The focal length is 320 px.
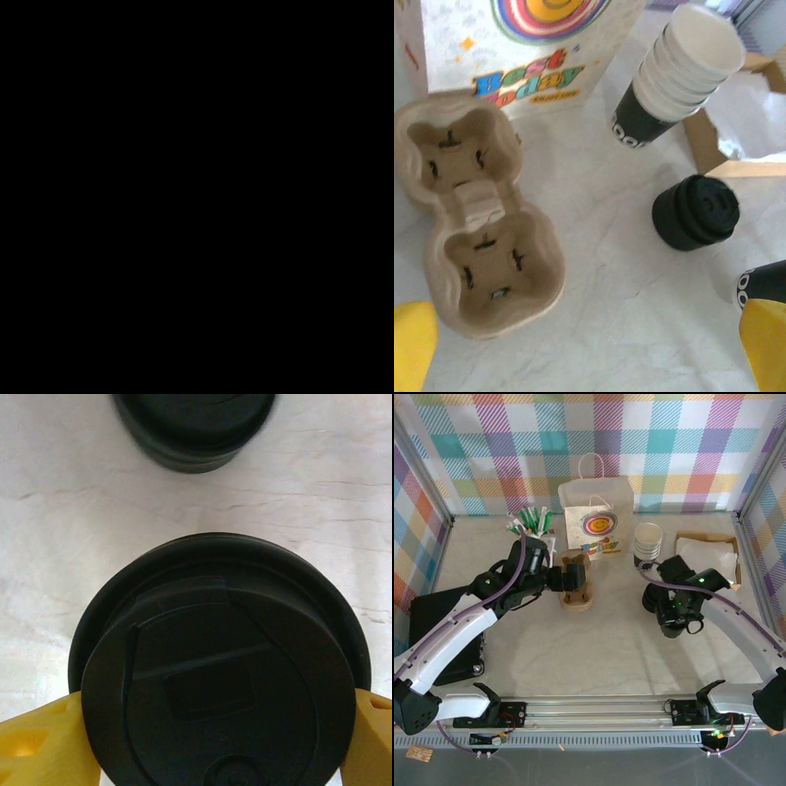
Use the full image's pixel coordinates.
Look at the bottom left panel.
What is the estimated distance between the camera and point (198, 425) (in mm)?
148

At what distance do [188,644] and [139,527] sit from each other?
164 millimetres

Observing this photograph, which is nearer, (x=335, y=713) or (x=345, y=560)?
(x=335, y=713)

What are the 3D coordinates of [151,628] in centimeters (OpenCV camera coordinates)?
(-1.0, 0.9, 7.4)

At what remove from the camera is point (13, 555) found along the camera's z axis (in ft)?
0.741

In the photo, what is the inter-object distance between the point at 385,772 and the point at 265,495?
0.621 ft

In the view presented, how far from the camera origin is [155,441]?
0.154 meters

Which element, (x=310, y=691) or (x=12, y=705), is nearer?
(x=310, y=691)

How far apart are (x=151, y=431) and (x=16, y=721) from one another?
0.131 meters

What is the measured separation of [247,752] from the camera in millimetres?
80

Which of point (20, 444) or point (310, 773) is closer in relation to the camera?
point (310, 773)

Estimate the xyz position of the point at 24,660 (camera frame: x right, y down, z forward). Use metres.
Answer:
(-0.125, 0.052, 0.241)

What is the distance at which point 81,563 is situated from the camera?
0.748ft

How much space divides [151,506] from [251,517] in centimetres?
7.0

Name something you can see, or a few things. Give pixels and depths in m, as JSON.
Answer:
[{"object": "coffee", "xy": [218, 664], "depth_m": 0.076}, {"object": "loose lids", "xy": [194, 427], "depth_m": 0.148}]

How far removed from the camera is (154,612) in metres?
0.073

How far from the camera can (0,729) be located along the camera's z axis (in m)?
0.074

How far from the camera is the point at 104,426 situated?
0.210 metres
